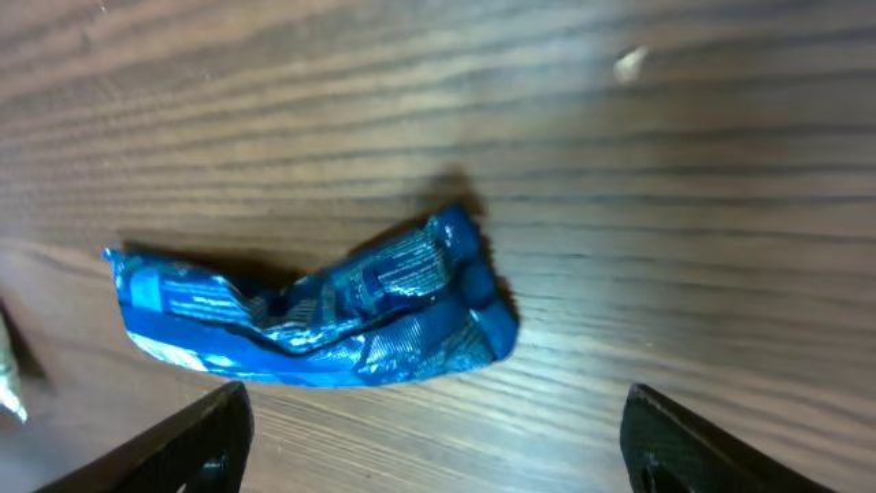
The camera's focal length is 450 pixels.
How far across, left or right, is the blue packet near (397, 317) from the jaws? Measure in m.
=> left: 0.012
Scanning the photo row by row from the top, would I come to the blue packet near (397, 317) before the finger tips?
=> yep
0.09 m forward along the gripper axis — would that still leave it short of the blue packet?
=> nope
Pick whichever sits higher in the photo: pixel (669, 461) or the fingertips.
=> the fingertips
